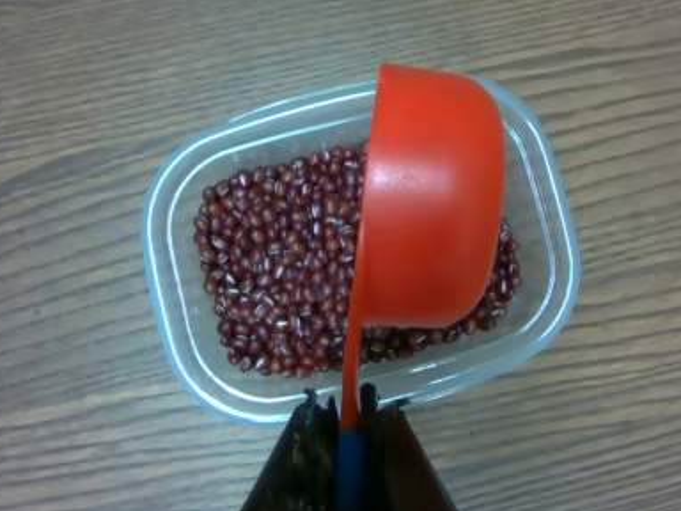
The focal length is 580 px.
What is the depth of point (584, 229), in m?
0.293
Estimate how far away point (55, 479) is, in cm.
27.3
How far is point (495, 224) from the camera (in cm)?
11.8
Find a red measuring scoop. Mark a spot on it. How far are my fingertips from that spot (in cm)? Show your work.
Where the fingertips would meet: pixel (364, 437), depth ≈ 9.5 cm
Red measuring scoop: pixel (435, 148), depth ≈ 11.5 cm
Forward = object depth - fingertip depth = 11.5 - 9.5 = 2.0 cm
Right of the fingertips ≈ 1.4 cm
Down from the fingertips ≈ -5.0 cm
Distance = √(forward² + right² + down²) = √(2.0² + 1.4² + (-5.0)²) = 5.6 cm
